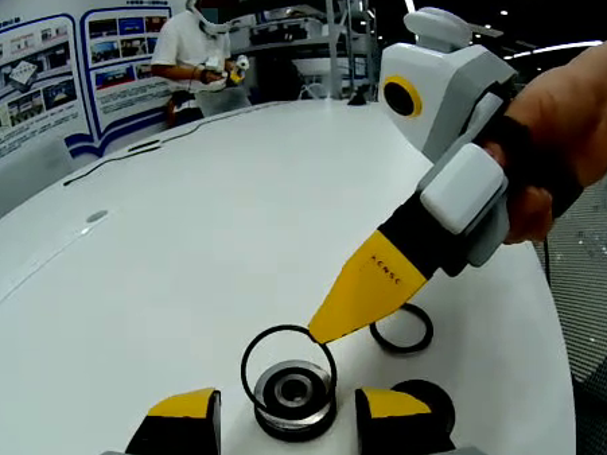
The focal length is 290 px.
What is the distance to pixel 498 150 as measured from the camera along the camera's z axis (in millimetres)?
96

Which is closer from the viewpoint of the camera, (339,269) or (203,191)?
(339,269)

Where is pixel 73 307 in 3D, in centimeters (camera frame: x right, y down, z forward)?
(-22.0, 7.1, 19.8)

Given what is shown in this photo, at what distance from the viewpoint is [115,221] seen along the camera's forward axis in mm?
349

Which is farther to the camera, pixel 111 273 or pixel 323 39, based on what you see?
pixel 323 39

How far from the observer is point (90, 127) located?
1.633 metres

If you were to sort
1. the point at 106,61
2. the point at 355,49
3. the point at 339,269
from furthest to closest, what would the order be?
the point at 355,49 → the point at 106,61 → the point at 339,269

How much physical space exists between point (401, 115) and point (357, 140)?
19.42 inches

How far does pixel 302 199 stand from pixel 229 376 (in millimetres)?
245

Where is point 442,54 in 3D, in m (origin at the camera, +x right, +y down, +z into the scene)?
(0.068, -0.086, 0.108)

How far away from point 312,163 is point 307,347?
36.8 cm

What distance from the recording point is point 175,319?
0.628 feet

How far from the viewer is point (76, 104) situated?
1.442m

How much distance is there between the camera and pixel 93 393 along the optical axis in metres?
0.127

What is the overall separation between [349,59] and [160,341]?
3.251m

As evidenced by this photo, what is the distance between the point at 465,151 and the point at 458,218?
0.088ft

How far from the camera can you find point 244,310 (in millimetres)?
199

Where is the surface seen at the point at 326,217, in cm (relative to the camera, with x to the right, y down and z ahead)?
(2.5, -1.1, 31.4)

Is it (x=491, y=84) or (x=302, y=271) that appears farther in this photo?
(x=302, y=271)

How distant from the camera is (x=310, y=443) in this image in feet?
0.374

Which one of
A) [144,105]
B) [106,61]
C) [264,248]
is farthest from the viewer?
[144,105]

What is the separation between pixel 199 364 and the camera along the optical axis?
157 mm

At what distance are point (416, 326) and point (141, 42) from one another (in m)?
2.734
